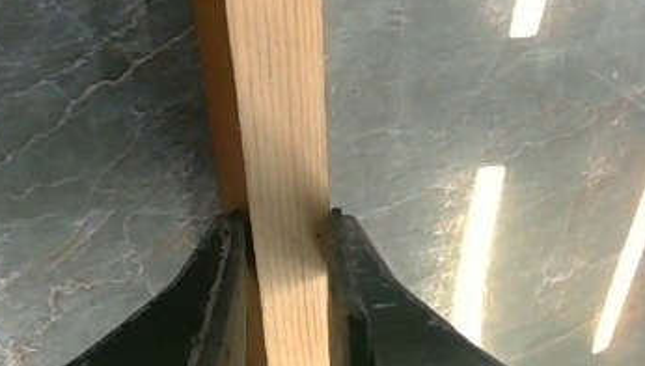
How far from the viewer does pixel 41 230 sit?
5.72 inches

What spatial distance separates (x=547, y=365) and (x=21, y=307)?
16.4 centimetres

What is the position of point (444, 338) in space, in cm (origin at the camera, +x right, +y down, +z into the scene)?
(1.3, 1.7, 9.1)

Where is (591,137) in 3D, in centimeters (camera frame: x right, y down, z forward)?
(6.5, -1.1, 19.8)

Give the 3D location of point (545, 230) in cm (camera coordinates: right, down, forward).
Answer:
(5.7, 1.2, 21.2)

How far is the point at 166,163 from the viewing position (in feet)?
0.488

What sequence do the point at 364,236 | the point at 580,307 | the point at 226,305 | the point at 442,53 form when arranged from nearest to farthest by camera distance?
the point at 226,305 < the point at 364,236 < the point at 442,53 < the point at 580,307

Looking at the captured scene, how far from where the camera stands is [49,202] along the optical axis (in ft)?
0.467

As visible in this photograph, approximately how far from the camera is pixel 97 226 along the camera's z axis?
0.493 ft

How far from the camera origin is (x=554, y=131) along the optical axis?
0.190m

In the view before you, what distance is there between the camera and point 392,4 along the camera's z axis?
14.9cm

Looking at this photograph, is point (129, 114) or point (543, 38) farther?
point (543, 38)

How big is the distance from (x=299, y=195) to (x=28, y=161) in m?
0.046

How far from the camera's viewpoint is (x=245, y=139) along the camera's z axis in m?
0.129

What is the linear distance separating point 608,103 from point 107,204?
119 mm

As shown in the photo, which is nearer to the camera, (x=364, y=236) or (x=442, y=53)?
(x=364, y=236)

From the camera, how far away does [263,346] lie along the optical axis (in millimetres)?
160

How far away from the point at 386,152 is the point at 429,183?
0.017 m

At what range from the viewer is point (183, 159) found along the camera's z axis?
0.491 ft

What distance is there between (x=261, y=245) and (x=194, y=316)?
0.048 meters

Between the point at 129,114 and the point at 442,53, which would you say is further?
the point at 442,53

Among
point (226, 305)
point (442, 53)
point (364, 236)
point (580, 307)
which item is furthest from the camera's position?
point (580, 307)

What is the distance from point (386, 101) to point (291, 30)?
1.71 inches
